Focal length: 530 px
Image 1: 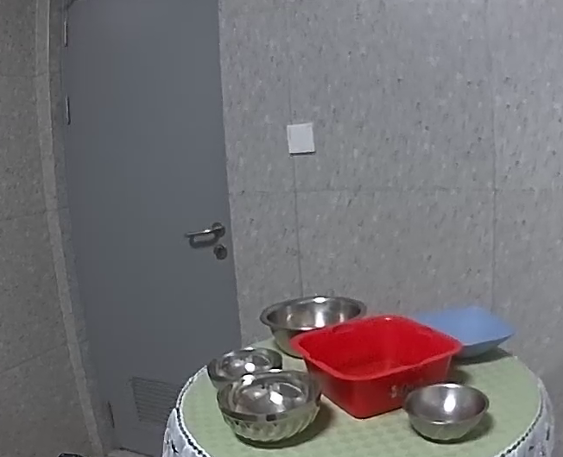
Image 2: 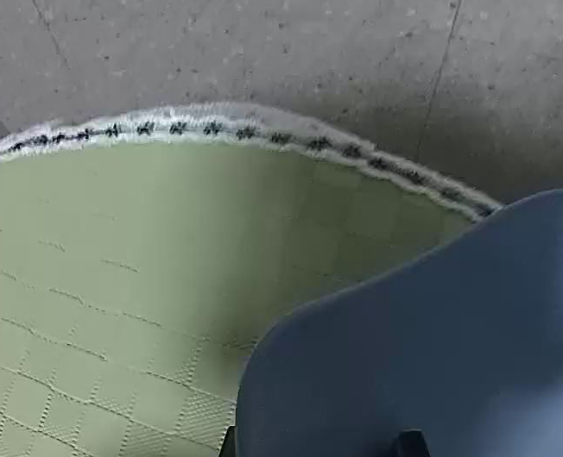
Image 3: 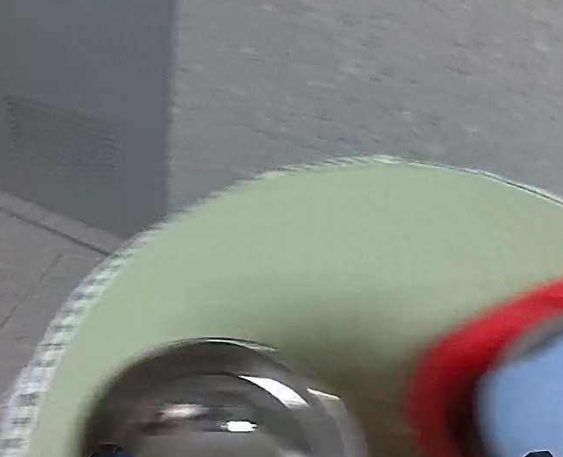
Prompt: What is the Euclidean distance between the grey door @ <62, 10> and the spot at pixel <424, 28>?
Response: Somewhere around 0.71 metres.

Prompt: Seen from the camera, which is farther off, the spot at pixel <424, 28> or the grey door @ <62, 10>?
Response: The farther one is the grey door @ <62, 10>.

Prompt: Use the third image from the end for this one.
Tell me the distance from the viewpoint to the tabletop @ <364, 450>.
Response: Maybe 0.60 metres.

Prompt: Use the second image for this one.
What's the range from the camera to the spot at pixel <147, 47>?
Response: It's roughly 0.56 metres from the lens.

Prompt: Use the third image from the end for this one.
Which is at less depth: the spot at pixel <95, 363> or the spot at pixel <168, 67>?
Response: The spot at pixel <168, 67> is in front.

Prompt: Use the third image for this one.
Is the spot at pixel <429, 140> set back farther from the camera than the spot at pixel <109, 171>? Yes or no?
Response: No

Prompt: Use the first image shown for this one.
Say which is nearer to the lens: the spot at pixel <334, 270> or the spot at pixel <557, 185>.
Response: The spot at pixel <557, 185> is nearer.

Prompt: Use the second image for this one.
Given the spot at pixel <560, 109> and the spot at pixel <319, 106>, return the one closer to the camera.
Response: That would be the spot at pixel <560, 109>.

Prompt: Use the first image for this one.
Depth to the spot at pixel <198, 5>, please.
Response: I'd estimate 1.73 metres.

